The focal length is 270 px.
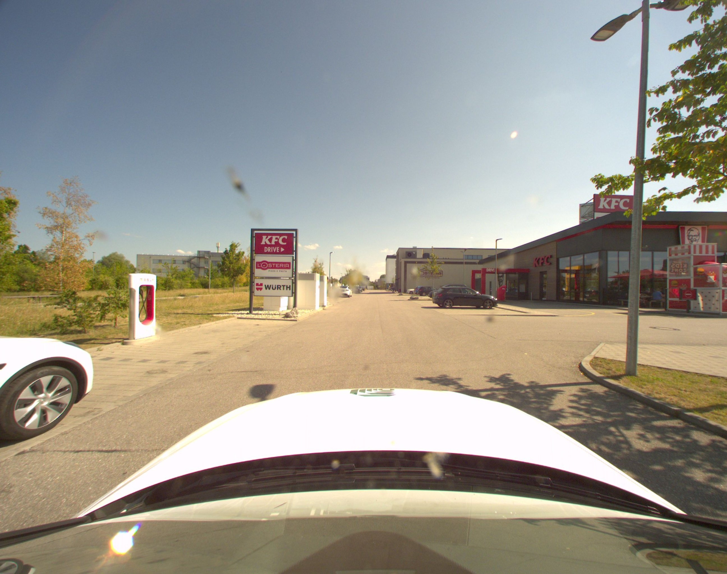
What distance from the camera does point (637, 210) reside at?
4.40 m

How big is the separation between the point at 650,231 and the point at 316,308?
24855mm

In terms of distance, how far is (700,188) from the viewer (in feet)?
13.5

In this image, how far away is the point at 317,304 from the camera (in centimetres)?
1740

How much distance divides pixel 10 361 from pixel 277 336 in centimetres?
609

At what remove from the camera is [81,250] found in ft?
68.5

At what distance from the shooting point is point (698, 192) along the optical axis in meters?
4.23

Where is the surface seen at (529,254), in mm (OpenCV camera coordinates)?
(17712, -3404, 29850)

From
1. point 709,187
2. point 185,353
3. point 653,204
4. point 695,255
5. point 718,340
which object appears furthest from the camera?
point 695,255

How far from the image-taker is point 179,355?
20.1 ft

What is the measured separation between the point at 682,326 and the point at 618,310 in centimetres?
725

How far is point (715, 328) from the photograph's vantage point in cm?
998

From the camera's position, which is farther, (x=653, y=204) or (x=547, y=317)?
(x=547, y=317)

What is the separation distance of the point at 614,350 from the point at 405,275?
47917mm

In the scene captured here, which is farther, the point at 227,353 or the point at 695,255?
the point at 695,255

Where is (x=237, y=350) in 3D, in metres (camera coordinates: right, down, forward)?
(-3.25, 1.60, 6.75)

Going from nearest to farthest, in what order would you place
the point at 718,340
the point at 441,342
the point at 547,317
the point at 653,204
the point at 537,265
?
the point at 653,204 → the point at 441,342 → the point at 718,340 → the point at 547,317 → the point at 537,265

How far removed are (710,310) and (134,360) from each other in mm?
23835

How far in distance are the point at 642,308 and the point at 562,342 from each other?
595 inches

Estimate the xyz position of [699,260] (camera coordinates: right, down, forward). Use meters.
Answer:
(17.90, -1.33, 14.72)

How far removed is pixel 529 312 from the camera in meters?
14.8

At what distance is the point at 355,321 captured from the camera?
11.8 meters

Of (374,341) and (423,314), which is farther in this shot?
(423,314)
